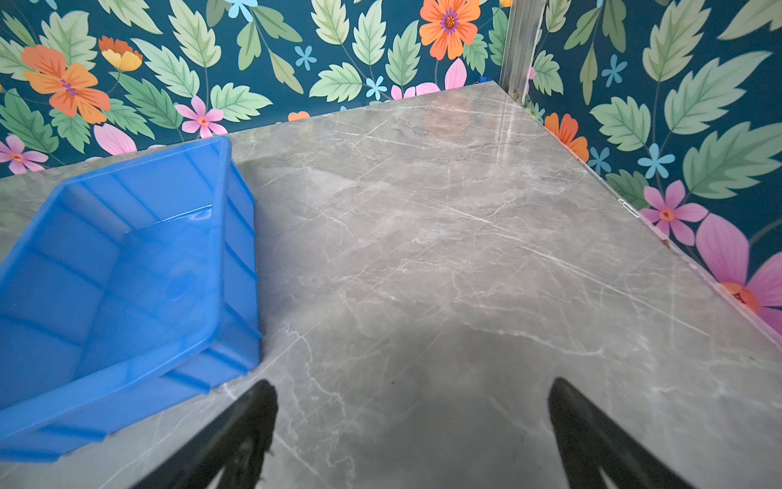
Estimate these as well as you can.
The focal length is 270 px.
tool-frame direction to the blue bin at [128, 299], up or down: down
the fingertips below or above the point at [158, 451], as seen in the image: above
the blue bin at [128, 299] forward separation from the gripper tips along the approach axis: 11.3 centimeters
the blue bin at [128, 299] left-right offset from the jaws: left: 21.6 centimeters
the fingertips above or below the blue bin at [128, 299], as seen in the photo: below
